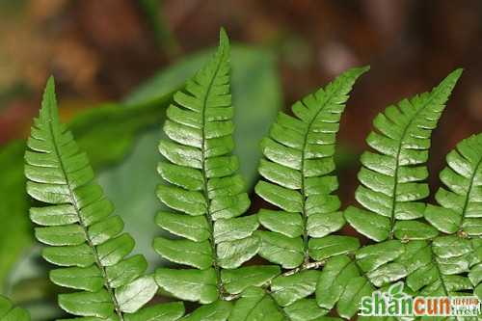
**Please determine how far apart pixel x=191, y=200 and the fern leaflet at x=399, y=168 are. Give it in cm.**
6.1 cm

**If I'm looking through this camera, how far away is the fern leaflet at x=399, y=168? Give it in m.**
0.331 m

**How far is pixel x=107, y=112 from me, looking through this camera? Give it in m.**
0.378 m

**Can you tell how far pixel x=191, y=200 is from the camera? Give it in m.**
0.327 m

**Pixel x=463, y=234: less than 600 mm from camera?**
yes

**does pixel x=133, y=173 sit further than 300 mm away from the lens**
yes

